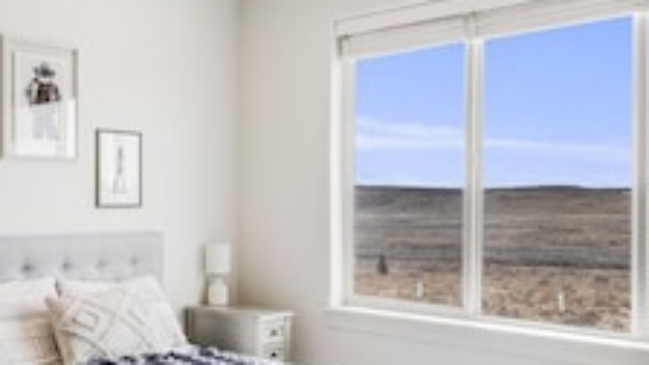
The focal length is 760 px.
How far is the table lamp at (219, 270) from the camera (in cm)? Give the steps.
Endpoints: (217, 241), (217, 307)
Actual span: about 40.3 cm
Apparent span = 307 - 241 = 66 px
Depth = focal length * actual span / apparent span = 760 * 40.3 / 66 = 464.1 cm
